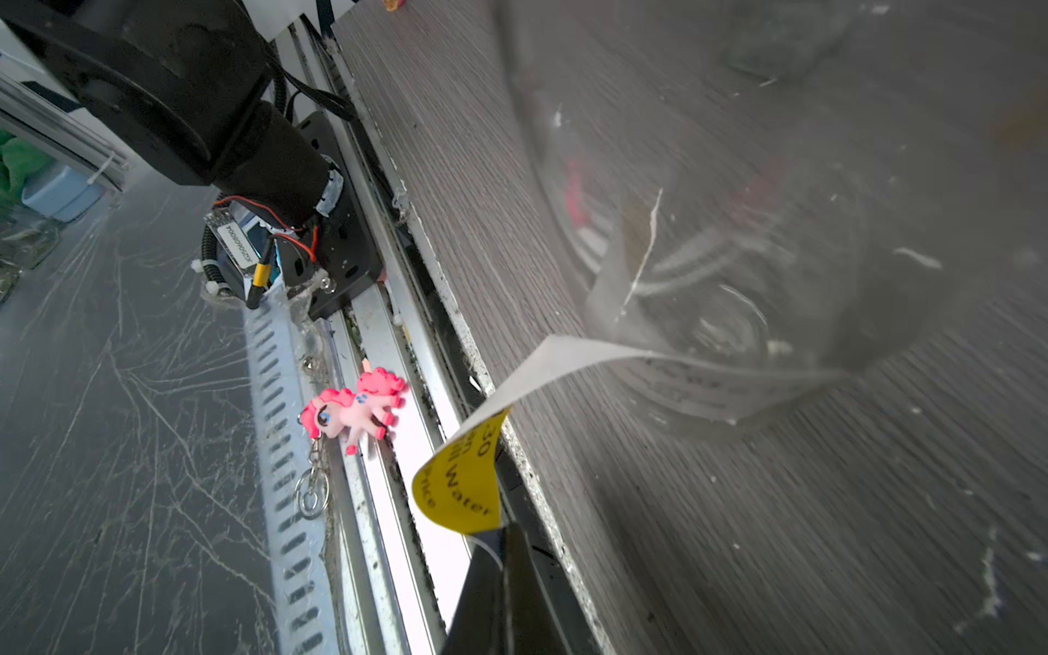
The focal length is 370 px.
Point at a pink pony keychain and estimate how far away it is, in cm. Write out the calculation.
Location: (340, 410)
Endpoints: (324, 435), (401, 379)
Apparent size = √((401 − 324)² + (435 − 379)²) = 95 px
True size ≈ 4.8 cm
Depth = focal length × true size ÷ apparent size = 370 × 4.8 ÷ 95 = 18.7 cm
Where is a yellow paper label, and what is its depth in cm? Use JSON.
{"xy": [453, 485], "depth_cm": 9.7}
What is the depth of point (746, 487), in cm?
13.5
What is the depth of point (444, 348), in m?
0.21
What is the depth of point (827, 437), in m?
0.13
